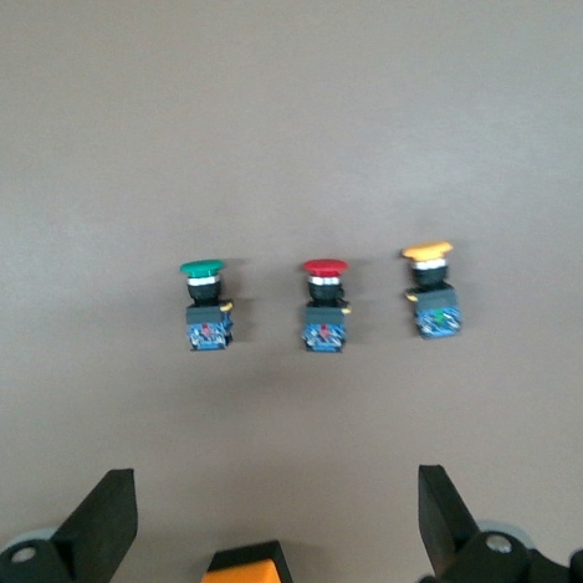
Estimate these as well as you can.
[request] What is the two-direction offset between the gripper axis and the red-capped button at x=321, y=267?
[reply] Right: 2.3 centimetres and up: 5.9 centimetres
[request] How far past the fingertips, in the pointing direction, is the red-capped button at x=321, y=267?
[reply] 24.5 centimetres
